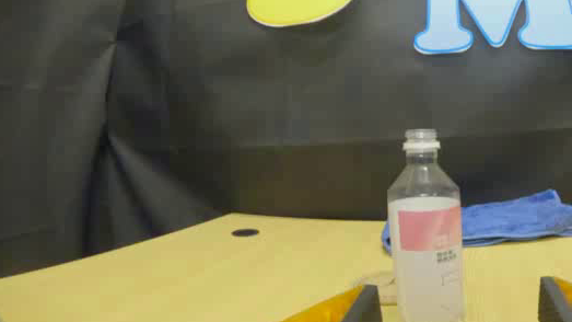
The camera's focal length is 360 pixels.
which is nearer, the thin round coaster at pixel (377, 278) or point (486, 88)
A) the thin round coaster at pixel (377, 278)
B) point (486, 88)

A) the thin round coaster at pixel (377, 278)

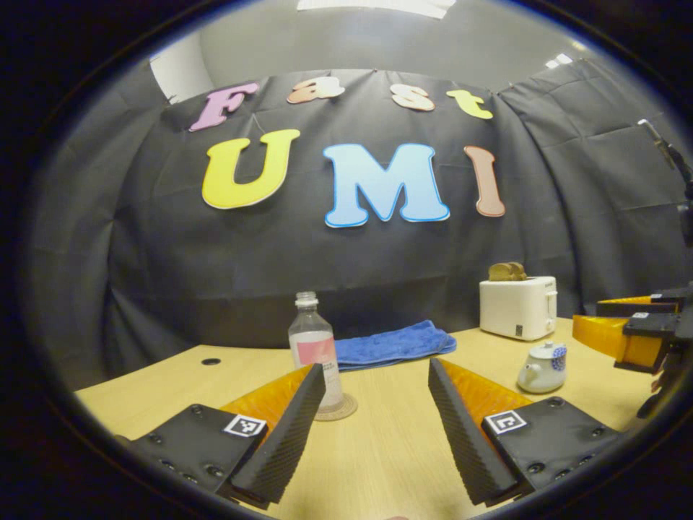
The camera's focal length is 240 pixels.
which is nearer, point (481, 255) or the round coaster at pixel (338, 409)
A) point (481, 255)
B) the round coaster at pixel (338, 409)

B) the round coaster at pixel (338, 409)

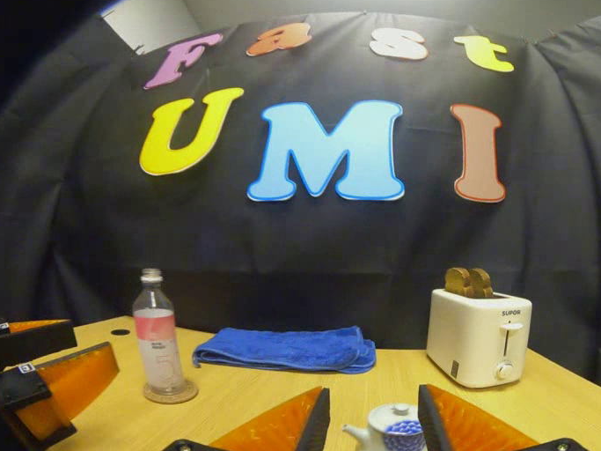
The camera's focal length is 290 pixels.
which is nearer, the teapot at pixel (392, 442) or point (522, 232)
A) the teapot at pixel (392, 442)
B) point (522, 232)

A) the teapot at pixel (392, 442)

